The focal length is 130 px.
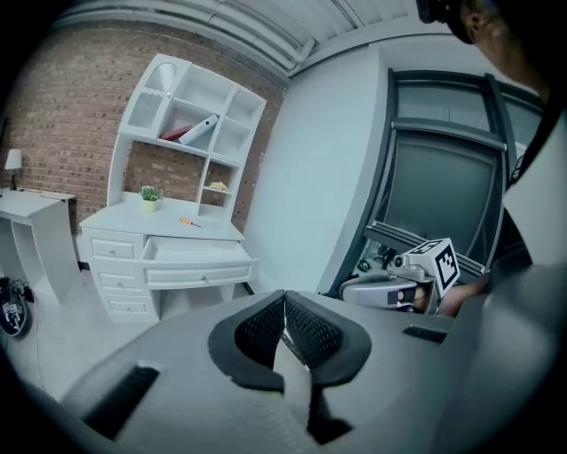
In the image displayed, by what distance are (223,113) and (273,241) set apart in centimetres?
115.4

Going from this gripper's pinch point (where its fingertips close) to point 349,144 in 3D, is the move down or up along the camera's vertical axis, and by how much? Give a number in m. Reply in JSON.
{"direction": "up", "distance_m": 0.551}

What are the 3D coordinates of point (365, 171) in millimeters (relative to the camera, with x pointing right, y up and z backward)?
(477, 315, -688)

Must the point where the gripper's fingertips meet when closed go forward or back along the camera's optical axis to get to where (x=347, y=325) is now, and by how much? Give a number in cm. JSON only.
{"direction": "back", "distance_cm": 5.8}

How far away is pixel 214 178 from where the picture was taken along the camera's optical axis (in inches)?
48.48

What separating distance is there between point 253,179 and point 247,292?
4.289 ft

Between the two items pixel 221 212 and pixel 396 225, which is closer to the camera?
pixel 396 225

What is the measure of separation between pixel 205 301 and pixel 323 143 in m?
1.70

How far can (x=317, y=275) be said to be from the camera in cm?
81.7

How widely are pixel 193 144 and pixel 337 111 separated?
118.6cm

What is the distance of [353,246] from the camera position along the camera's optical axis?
2.904 ft

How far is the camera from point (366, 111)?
612 millimetres

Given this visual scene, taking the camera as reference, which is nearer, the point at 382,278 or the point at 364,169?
the point at 382,278

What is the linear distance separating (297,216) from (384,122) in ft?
3.22

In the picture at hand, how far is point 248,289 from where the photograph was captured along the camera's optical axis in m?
1.42

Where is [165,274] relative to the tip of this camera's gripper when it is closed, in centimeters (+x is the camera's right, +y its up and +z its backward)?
(-50.2, -15.2, -32.0)

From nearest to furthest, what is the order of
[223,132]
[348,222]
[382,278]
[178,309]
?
[382,278] → [348,222] → [178,309] → [223,132]

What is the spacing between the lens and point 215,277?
0.59m

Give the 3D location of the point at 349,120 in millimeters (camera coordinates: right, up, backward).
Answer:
(434, 699, -705)

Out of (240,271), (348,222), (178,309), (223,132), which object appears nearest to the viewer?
(240,271)

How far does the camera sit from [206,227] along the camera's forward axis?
86.7 centimetres

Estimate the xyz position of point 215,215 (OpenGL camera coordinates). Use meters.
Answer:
(-0.651, 0.096, -1.190)

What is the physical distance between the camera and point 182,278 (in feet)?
1.58

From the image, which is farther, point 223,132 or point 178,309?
point 223,132

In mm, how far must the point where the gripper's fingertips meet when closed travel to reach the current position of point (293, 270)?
923

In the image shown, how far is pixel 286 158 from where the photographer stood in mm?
1163

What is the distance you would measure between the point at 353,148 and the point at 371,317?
2.944 ft
